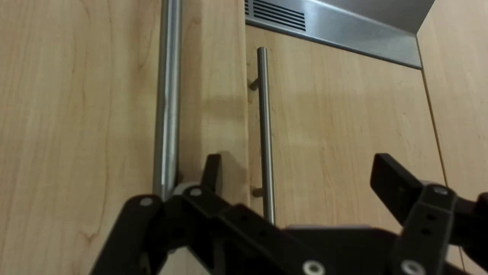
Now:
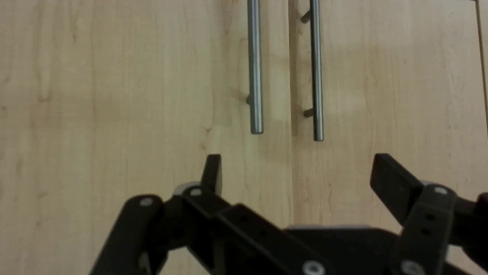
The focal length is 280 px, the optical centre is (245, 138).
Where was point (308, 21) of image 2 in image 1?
[257, 88]
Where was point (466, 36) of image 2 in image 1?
[417, 103]
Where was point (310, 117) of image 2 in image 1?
[260, 195]
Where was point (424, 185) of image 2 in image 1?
on the gripper
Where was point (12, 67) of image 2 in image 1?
out of view
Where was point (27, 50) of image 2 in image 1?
out of view
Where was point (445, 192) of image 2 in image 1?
on the gripper
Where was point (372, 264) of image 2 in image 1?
on the gripper
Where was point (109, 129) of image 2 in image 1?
out of view
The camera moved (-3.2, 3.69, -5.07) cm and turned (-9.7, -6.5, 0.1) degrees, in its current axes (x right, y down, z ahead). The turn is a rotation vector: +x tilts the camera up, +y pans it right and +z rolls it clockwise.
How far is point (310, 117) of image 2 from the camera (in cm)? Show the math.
In image 1: (260, 195)
Lens distortion: small
Without the rotation = (260, 195) rotated by (9.7, 6.5, -0.1) degrees = (292, 147)
Disparity in y = 147 − 117 = 30 px
Pixels from centre = 147 − 138 = 9 px
Depth = (focal length × move down − pixels from centre × move ahead) ÷ disparity = (280 × 3.69 − 9 × (-5.07)) ÷ 30 = (1033.2 − (-45.63)) ÷ 30 = 1078.83 ÷ 30 = 36.0 cm
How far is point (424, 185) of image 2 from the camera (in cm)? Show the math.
In image 1: it moves with the camera, so can't triangulate
Depth ≈ 12.5 cm
